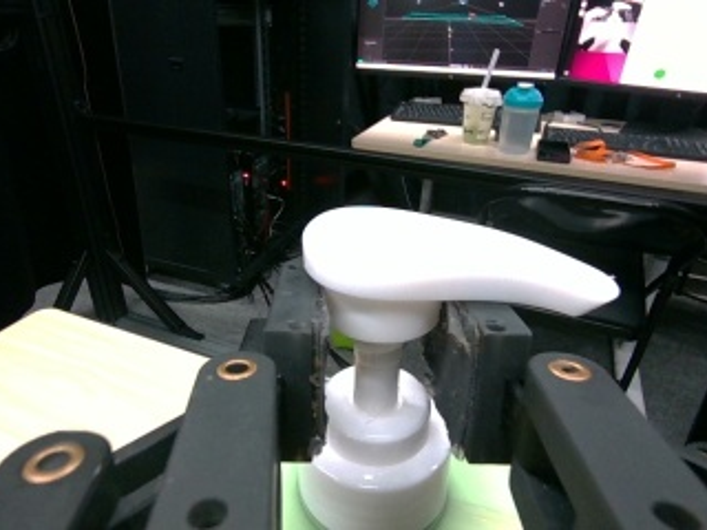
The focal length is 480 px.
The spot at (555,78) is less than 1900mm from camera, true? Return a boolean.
true

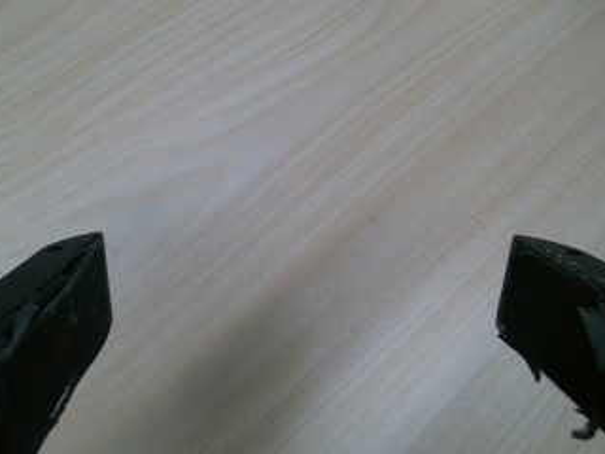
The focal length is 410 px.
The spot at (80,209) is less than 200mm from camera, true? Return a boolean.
true

